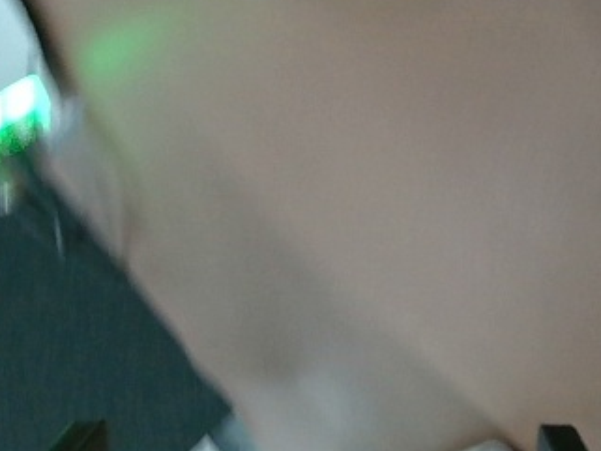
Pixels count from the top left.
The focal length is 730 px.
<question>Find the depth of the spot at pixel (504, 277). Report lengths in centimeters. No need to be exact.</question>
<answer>31 centimeters.</answer>
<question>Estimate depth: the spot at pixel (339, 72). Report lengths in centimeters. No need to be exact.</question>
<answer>30 centimeters.</answer>
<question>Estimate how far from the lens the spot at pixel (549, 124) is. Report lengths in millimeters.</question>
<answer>240 millimeters.</answer>
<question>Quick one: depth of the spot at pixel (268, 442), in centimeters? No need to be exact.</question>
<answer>76 centimeters.</answer>
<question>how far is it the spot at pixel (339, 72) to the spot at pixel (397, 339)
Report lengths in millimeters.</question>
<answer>177 millimeters.</answer>
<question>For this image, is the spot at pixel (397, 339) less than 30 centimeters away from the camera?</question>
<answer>No.</answer>
